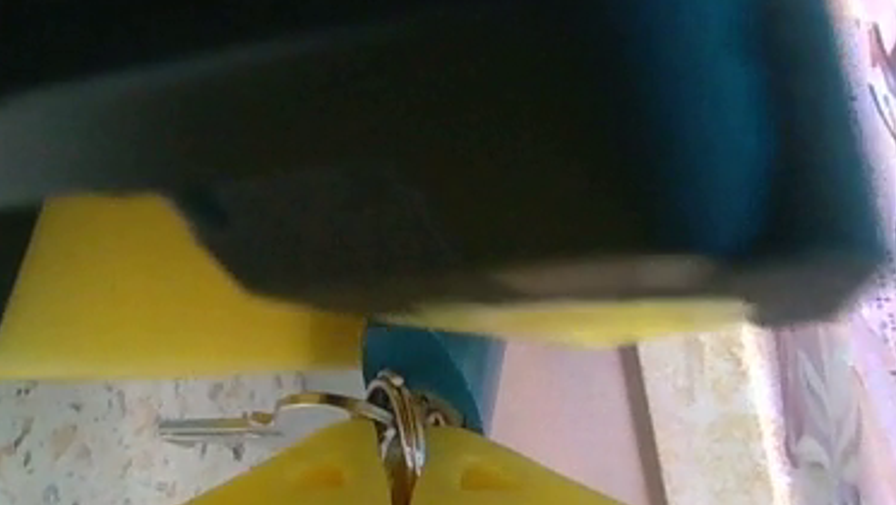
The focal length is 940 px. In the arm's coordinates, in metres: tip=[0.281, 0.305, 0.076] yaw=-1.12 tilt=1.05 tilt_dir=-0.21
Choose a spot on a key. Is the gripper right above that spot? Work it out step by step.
Key: pixel (387, 414)
Spot straight below the gripper: (81, 462)
Error right in the picture ≈ -0.004 m
Error up in the picture ≈ 0.006 m
Picture right, in the arm's axes = (cos(yaw), sin(yaw)) = (cos(-1.12), sin(-1.12)) = (0.436, -0.900)
Picture up, in the arm's axes = (-sin(yaw), cos(yaw)) = (0.900, 0.436)
Move = error right × picture right + error up × picture up = -0.004 × (0.436, -0.900) + 0.006 × (0.900, 0.436) = (0.004, 0.006) m
Goal = tip + move = (0.281, 0.305) + (0.004, 0.006) = (0.285, 0.311) m
Length of the move = √(0.004² + 0.006²) = 0.007 m
Lined up (within 0.02 m)? 0.007 < 0.02, so yes
